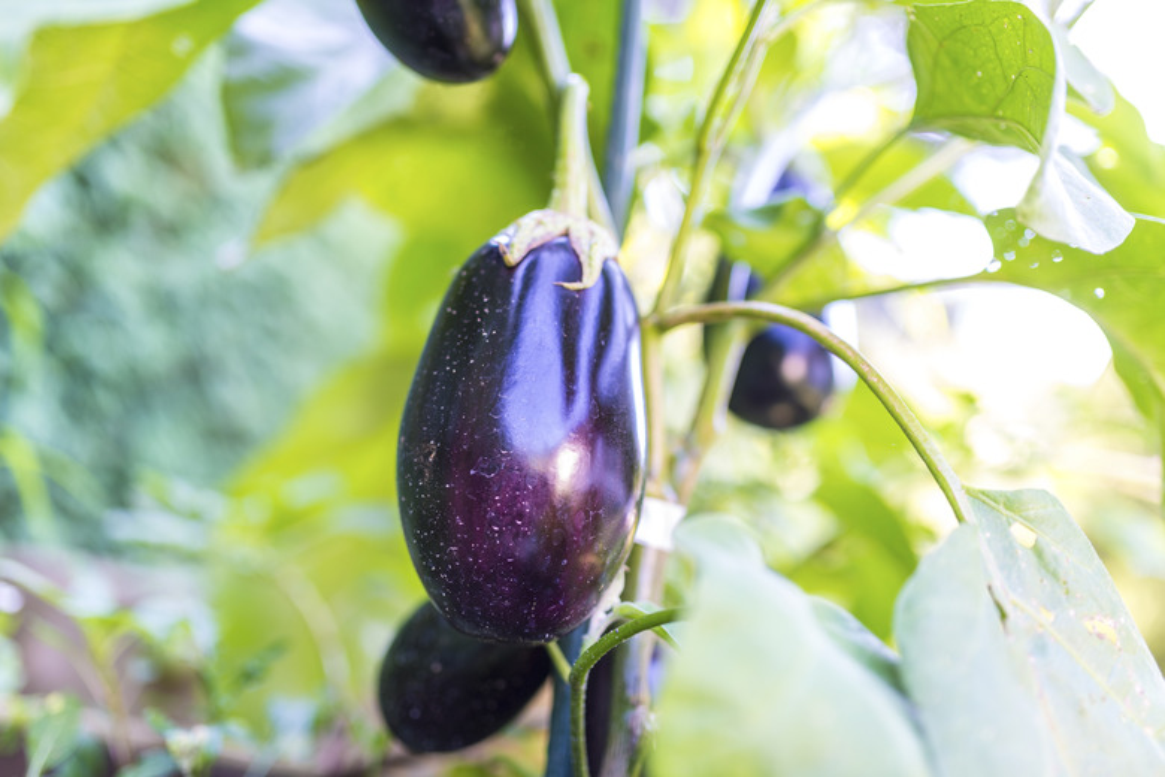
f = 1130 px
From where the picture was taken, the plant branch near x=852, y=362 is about 40.6 centimetres away.
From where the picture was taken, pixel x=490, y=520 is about 39.1 centimetres away.
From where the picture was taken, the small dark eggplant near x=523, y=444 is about 39.0 centimetres away.
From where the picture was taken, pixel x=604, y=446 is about 39.8 centimetres away.
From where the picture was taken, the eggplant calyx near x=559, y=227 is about 45.5 centimetres away.
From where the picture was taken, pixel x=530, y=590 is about 39.5 centimetres away.
